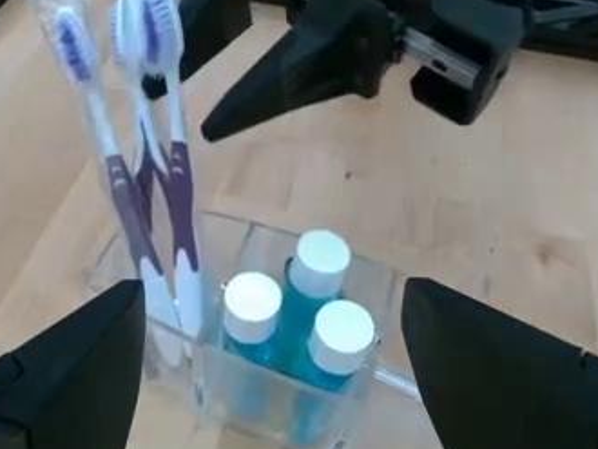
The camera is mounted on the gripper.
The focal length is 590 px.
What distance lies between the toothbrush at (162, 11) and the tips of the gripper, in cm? 14.8cm.
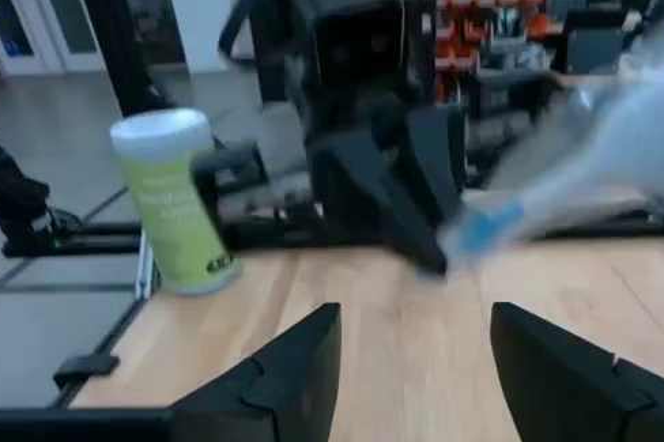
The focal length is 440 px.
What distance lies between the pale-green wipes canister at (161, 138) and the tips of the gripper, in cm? 44.2cm.
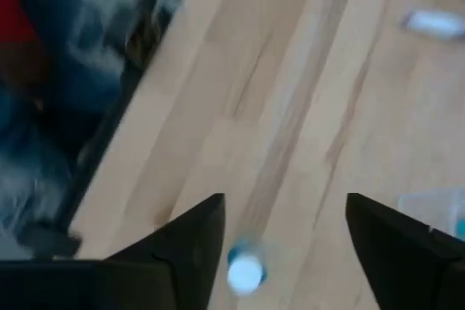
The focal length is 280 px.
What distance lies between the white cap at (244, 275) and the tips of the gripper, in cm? 10.0cm.
